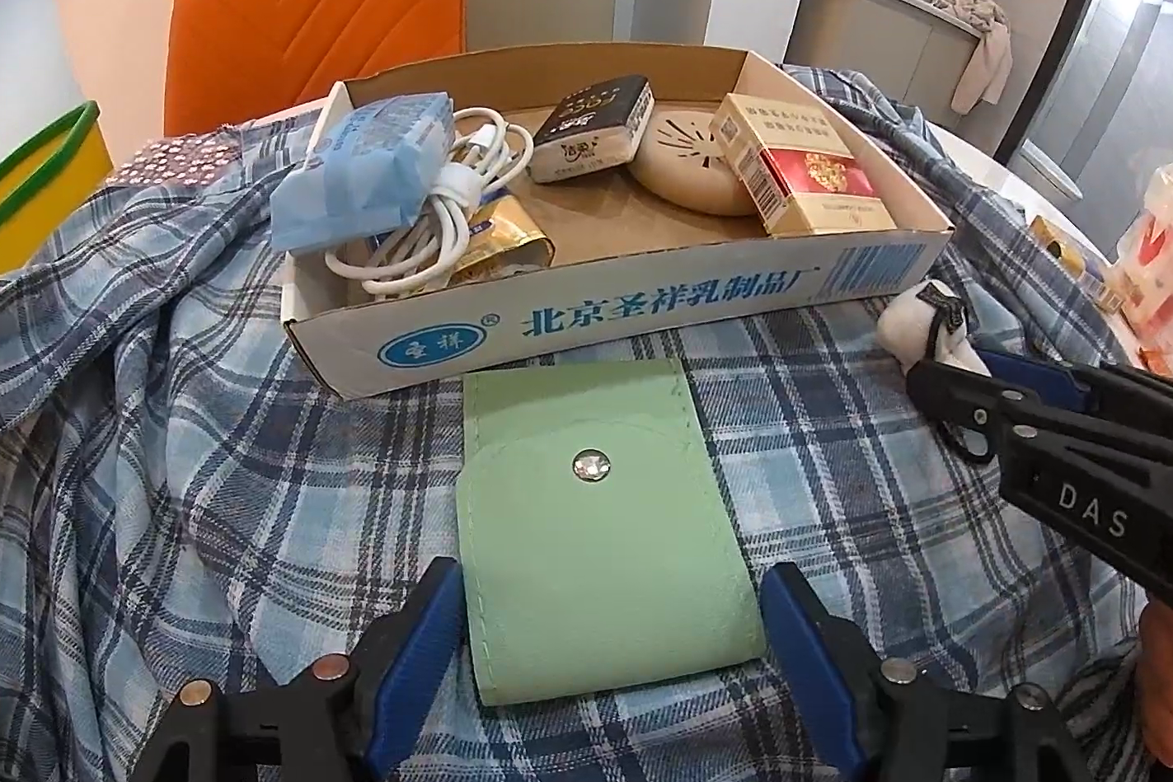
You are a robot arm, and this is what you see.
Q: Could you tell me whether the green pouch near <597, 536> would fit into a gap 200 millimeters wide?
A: Yes
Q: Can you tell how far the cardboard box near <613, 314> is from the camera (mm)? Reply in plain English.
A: Seen from the camera, the cardboard box near <613, 314> lies at a depth of 149 millimeters.
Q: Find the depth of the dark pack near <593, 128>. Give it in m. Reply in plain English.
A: The dark pack near <593, 128> sits 0.176 meters from the camera.
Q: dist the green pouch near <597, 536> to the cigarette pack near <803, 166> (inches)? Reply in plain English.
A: The real-world distance between the green pouch near <597, 536> and the cigarette pack near <803, 166> is approximately 6.3 inches.
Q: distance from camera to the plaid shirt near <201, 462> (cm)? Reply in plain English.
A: In this image, the depth of the plaid shirt near <201, 462> is roughly 11.4 centimeters.
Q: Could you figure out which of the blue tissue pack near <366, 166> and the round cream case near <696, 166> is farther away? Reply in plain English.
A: Measured from the camera, the farther of the blue tissue pack near <366, 166> and the round cream case near <696, 166> is the round cream case.
